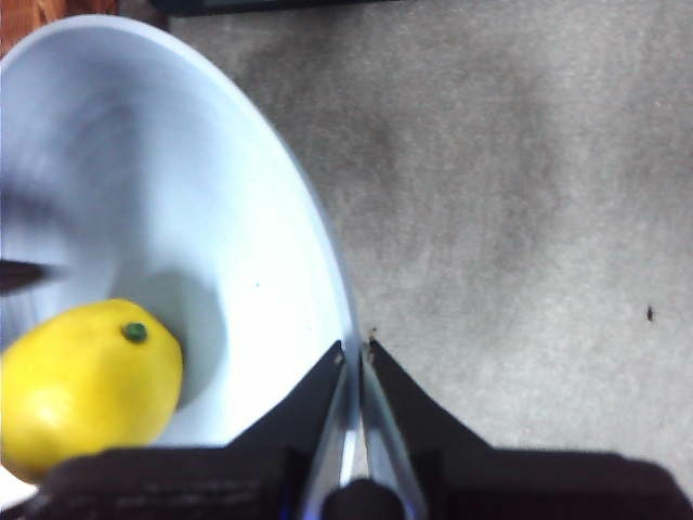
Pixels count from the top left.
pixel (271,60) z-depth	258 mm.
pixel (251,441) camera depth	81 mm.
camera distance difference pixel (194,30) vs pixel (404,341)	45 mm.
